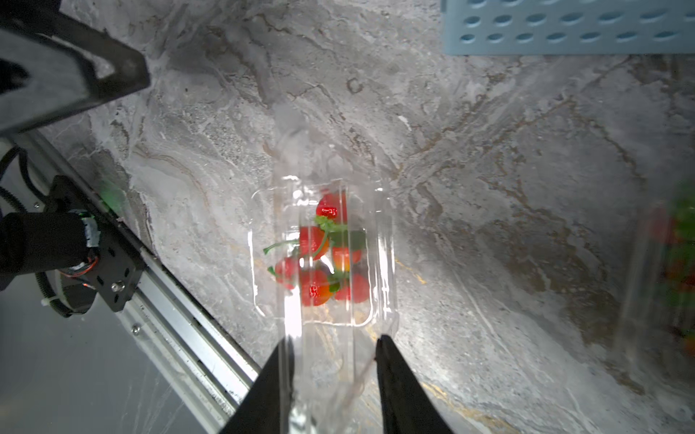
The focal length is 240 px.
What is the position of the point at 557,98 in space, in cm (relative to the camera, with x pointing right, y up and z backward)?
(14.2, 7.0, -15.7)

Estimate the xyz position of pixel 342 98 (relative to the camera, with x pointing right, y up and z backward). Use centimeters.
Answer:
(0.3, 9.0, -20.5)

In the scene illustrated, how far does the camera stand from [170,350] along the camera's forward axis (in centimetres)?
26.9

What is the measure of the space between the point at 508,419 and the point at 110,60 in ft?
1.037

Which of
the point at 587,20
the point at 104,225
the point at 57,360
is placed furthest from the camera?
the point at 57,360

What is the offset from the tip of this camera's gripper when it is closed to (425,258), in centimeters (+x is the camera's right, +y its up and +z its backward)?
(6.4, 2.0, -8.7)

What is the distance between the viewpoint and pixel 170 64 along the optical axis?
0.275m

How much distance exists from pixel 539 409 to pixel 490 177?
5.72 inches

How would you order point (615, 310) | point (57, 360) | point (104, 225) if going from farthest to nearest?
point (57, 360)
point (104, 225)
point (615, 310)

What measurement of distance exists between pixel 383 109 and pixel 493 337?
174mm

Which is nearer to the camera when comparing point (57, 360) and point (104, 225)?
point (104, 225)

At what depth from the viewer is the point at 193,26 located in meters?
0.263

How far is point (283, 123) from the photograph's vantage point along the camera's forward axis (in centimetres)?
22.4

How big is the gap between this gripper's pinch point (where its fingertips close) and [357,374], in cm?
12.5

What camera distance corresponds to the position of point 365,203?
0.198 metres

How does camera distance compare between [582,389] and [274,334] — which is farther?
[274,334]

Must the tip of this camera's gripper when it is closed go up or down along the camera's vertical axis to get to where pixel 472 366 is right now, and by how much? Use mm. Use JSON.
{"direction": "down", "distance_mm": 50}

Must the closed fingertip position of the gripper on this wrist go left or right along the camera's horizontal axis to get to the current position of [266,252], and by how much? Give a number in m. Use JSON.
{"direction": "left", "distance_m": 0.068}

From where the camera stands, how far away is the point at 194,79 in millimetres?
262

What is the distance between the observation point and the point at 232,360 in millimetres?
243

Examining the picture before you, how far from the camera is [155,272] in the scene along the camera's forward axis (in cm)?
28.2

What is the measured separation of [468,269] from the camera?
0.567ft

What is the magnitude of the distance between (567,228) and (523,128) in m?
0.066

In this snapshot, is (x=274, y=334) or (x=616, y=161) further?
(x=274, y=334)

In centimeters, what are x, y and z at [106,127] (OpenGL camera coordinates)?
(-30.3, 10.5, -31.7)

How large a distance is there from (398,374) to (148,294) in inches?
12.71

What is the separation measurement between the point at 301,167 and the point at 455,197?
5.03 inches
